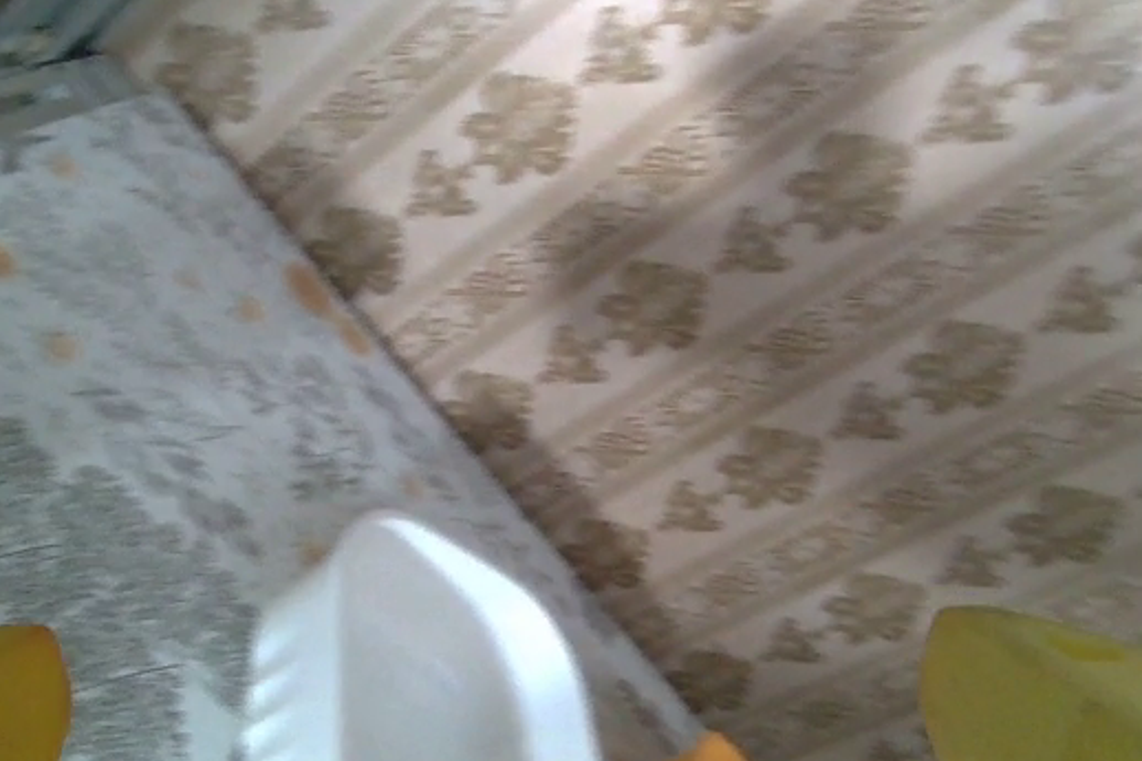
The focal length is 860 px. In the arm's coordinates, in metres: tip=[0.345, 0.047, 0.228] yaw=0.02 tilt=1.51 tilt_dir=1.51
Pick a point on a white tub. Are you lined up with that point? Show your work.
White tub: at (424, 700)
Spot straight below the gripper: below the image
Offset right in the image ≈ 0.197 m
Offset up in the image ≈ 0.195 m
Image right, in the arm's axes = (cos(yaw), sin(yaw)) = (cos(0.02), sin(0.02)) = (1.000, 0.020)
Image up, in the arm's axes = (-sin(yaw), cos(yaw)) = (-0.020, 1.000)
Move = offset right · image right + offset up · image up = 0.197 · (1.000, 0.020) + 0.195 · (-0.020, 1.000) = (0.193, 0.199) m
Target = tip + move = (0.345, 0.047) + (0.193, 0.199) = (0.538, 0.246) m
Distance to move = √(0.193² + 0.199²) = 0.277 m
Lined up (within 0.02 m)? 0.277 ≥ 0.02, so no
